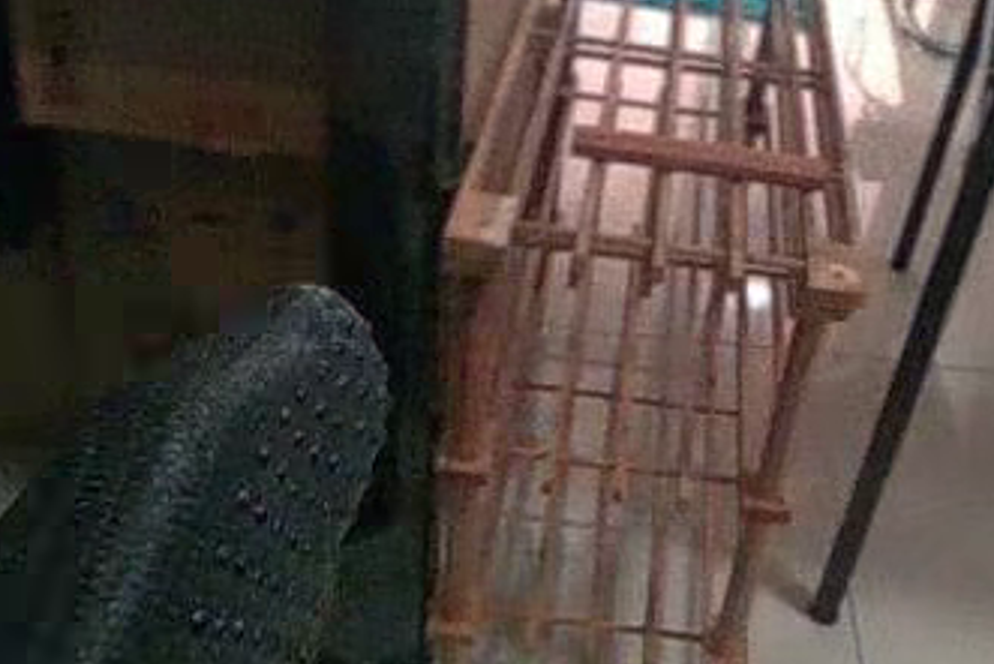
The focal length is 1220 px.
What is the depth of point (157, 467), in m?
0.071
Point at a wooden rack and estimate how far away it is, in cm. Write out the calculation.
Location: (647, 238)
Opposite edges: (448, 283), (819, 341)
Apparent span = √((819 - 448)² + (341 - 283)²) = 376 px
Real span ≈ 22.3 cm
Distance from the camera = focal length · real span / apparent span = 1220 · 22.3 / 376 = 72.4 cm
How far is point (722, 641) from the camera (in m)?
0.893
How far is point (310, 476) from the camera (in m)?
0.086
